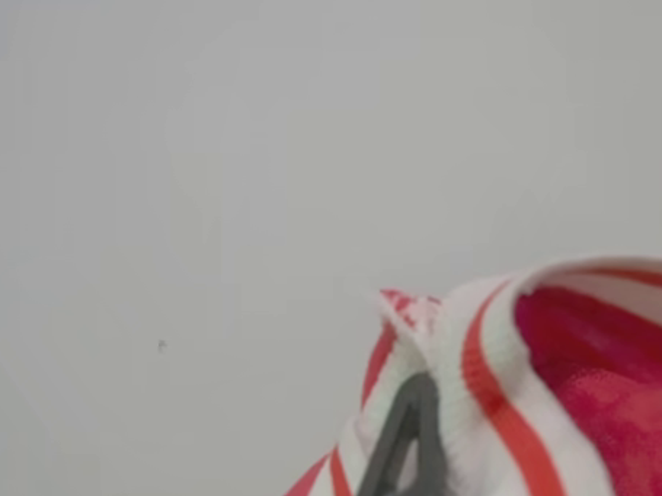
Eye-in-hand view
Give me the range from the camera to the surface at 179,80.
The camera is 45.7 cm from the surface at 179,80.

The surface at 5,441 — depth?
It's 50.4 cm away.

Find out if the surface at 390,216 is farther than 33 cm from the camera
Yes

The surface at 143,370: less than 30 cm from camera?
No

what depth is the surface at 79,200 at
46.9 cm or so.

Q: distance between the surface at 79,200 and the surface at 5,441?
About 17.0 cm apart.

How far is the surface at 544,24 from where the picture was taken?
Looks like 45.7 cm.

